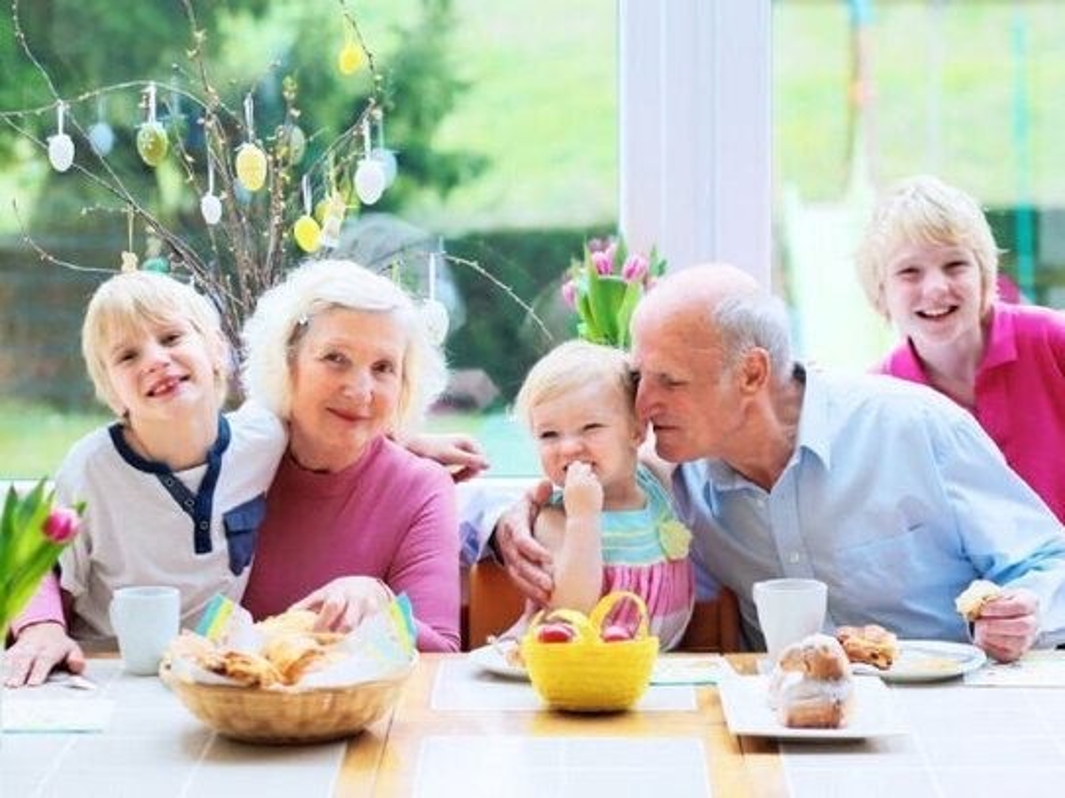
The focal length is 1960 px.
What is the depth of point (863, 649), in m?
2.385
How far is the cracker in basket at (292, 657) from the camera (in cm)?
209.4
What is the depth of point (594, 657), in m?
2.184
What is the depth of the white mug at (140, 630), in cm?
239.5
